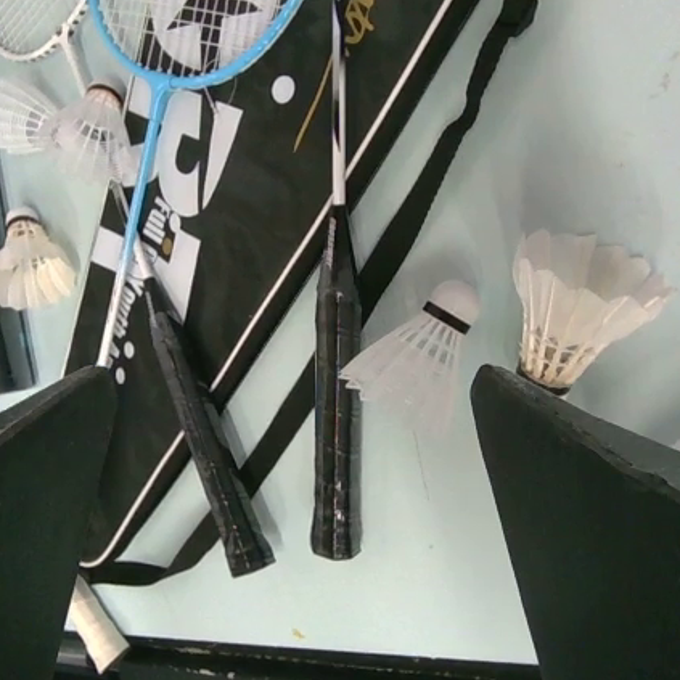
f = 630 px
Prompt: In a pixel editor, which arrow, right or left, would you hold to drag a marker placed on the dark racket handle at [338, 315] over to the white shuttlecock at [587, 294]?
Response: Right

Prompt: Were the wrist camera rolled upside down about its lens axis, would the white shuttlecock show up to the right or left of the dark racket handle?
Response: Left

